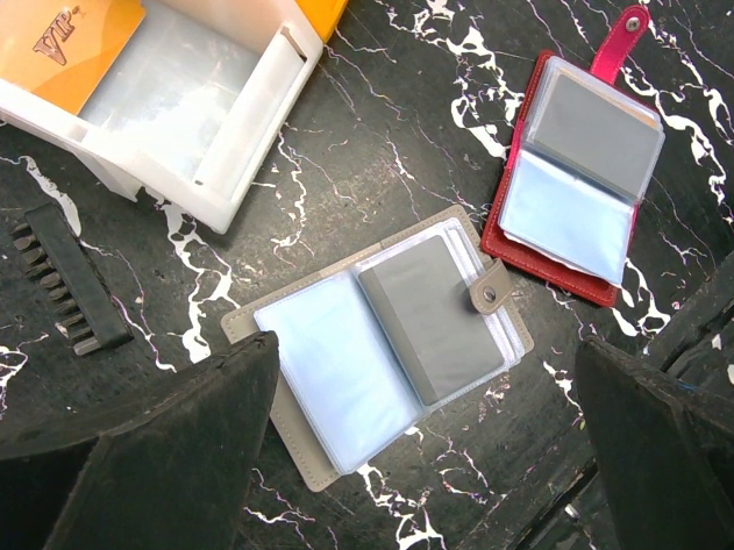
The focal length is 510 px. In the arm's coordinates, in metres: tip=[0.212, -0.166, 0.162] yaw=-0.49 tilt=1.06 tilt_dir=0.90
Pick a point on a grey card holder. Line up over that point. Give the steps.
Grey card holder: at (361, 301)
Going straight down, the gripper lands at: (352, 350)
Offset right in the image ≈ 0.006 m
Offset up in the image ≈ 0.028 m
Image right, in the arm's axes = (cos(yaw), sin(yaw)) = (cos(-0.49), sin(-0.49)) = (0.882, -0.471)
Image up, in the arm's axes = (-sin(yaw), cos(yaw)) = (0.471, 0.882)
Move = offset right · image right + offset up · image up = 0.006 · (0.882, -0.471) + 0.028 · (0.471, 0.882) = (0.018, 0.022) m
Goal = tip + move = (0.212, -0.166) + (0.018, 0.022) = (0.230, -0.144) m
Distance to move = √(0.018² + 0.022²) = 0.028 m
Already lined up (within 0.02 m)? 0.028 ≥ 0.02, so no
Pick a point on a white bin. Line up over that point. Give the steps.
White bin: at (172, 130)
Going straight down, the gripper lands at: (352, 350)
Offset right in the image ≈ -0.100 m
Offset up in the image ≈ 0.119 m
Image right, in the arm's axes = (cos(yaw), sin(yaw)) = (cos(-0.49), sin(-0.49)) = (0.882, -0.471)
Image up, in the arm's axes = (-sin(yaw), cos(yaw)) = (0.471, 0.882)
Move = offset right · image right + offset up · image up = -0.100 · (0.882, -0.471) + 0.119 · (0.471, 0.882) = (-0.032, 0.152) m
Goal = tip + move = (0.212, -0.166) + (-0.032, 0.152) = (0.180, -0.014) m
Distance to move = √((-0.032)² + 0.152²) = 0.155 m
Already lined up (within 0.02 m)? 0.155 ≥ 0.02, so no
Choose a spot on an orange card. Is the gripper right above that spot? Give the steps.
Orange card: at (45, 43)
Going straight down, the gripper lands at: (352, 350)
Offset right in the image ≈ -0.161 m
Offset up in the image ≈ 0.155 m
Image right, in the arm's axes = (cos(yaw), sin(yaw)) = (cos(-0.49), sin(-0.49)) = (0.882, -0.471)
Image up, in the arm's axes = (-sin(yaw), cos(yaw)) = (0.471, 0.882)
Move = offset right · image right + offset up · image up = -0.161 · (0.882, -0.471) + 0.155 · (0.471, 0.882) = (-0.069, 0.213) m
Goal = tip + move = (0.212, -0.166) + (-0.069, 0.213) = (0.143, 0.047) m
Distance to move = √((-0.069)² + 0.213²) = 0.224 m
Lined up (within 0.02 m)? 0.224 ≥ 0.02, so no
